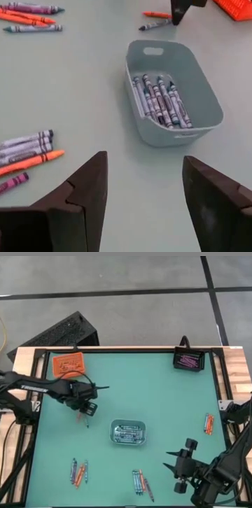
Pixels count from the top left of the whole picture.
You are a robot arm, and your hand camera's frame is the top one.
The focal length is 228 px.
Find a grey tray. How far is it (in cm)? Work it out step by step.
Location: (207, 113)
Edges: (142, 39), (190, 143)
Apparent span = √((190 − 142)² + (143 − 39)²) = 115 px
True span ≈ 16.0 cm
Depth = focal length × true span / apparent span = 228 × 16.0 / 115 = 31.7 cm
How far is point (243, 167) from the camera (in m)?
0.31
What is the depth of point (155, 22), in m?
0.46
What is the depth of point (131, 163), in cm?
27.8
